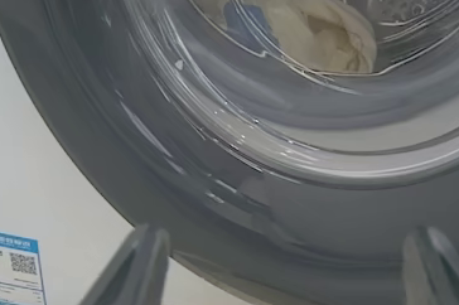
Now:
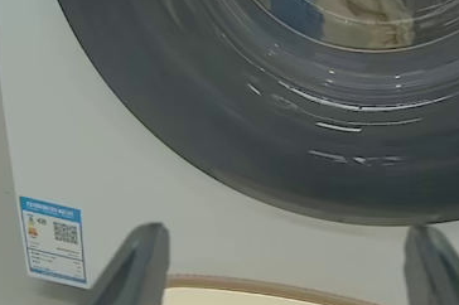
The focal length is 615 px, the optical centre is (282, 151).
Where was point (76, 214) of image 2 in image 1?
[33, 245]
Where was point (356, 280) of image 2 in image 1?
hidden
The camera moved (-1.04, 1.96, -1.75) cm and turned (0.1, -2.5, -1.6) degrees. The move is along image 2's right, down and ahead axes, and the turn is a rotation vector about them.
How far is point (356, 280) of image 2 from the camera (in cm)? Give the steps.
Match in image 1: hidden, so can't triangulate
Depth by eye ~ 60.2 cm
